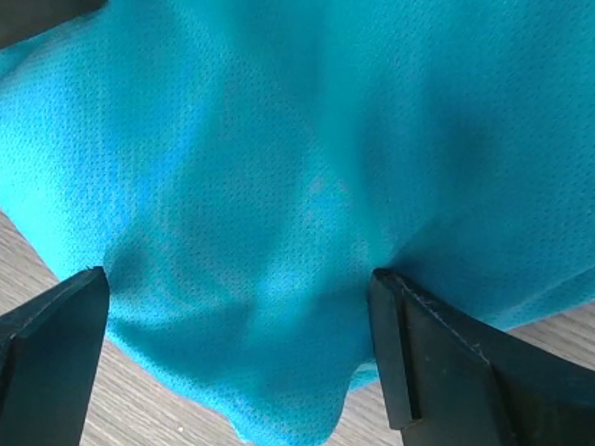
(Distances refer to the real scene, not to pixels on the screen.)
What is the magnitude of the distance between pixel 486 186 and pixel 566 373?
0.05 m

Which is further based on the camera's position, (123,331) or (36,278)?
(36,278)

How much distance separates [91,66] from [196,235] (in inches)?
1.99

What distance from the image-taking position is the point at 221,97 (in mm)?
135

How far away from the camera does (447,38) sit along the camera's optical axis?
116 mm

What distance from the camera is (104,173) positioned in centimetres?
14.4

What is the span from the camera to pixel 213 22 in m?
0.13

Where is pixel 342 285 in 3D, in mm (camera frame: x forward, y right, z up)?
(147, 11, -16)

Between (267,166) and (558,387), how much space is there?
0.270ft

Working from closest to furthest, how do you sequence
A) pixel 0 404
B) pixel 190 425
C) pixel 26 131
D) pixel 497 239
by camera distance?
pixel 0 404 → pixel 497 239 → pixel 26 131 → pixel 190 425

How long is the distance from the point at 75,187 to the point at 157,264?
1.20 inches

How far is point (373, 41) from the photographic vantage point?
0.12 metres

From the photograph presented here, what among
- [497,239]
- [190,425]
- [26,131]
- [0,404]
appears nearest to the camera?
[0,404]

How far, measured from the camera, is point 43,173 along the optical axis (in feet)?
0.49

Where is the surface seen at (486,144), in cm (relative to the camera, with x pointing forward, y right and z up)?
(12.0, 3.9, 1.6)

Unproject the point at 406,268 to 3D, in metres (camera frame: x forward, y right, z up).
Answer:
(0.139, 0.026, -0.011)

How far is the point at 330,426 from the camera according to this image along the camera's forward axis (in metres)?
0.15

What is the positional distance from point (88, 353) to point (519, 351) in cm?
9.4

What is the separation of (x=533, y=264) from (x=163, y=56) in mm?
97

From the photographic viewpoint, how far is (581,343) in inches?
5.67

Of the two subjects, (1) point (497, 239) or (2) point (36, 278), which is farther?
(2) point (36, 278)

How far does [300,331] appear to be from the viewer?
0.492 ft
